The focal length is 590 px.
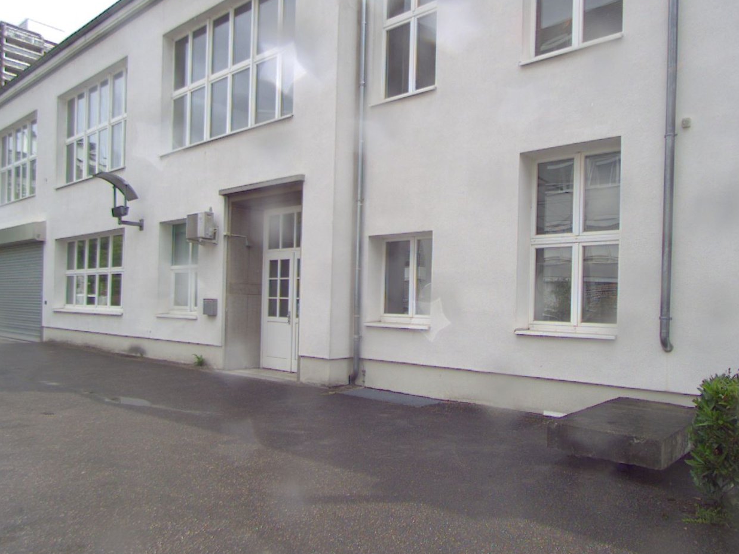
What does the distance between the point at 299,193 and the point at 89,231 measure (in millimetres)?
9482

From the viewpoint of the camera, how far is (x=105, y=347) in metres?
15.2

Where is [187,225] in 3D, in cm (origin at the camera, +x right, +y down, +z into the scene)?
(-371, -101, 1199)

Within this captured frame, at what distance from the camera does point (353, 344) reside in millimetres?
9986

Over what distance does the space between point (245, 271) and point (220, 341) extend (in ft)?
4.83

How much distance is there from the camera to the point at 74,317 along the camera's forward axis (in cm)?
1677

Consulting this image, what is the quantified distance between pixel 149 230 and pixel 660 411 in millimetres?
11468

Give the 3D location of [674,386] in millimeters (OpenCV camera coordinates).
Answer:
(3493, 1207, 6772)

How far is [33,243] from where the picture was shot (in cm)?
1914

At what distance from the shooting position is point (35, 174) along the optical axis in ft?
63.0

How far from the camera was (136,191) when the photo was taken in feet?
47.4

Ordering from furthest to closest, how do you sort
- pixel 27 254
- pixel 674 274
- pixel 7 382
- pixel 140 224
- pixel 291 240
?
pixel 27 254, pixel 140 224, pixel 291 240, pixel 7 382, pixel 674 274

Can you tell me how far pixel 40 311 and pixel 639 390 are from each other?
17.9m

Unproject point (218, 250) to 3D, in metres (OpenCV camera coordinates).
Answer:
(-3.08, -0.52, 11.96)

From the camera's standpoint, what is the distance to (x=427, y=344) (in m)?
9.11

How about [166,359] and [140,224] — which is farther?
[140,224]

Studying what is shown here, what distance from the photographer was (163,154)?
13.6 metres

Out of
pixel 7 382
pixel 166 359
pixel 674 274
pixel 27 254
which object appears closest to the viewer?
pixel 674 274

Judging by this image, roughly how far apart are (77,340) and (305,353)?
31.9 feet

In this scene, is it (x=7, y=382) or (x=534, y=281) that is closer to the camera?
(x=534, y=281)

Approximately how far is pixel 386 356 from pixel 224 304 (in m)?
4.00

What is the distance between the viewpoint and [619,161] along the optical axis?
7288 mm

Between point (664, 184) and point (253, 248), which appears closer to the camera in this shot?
point (664, 184)
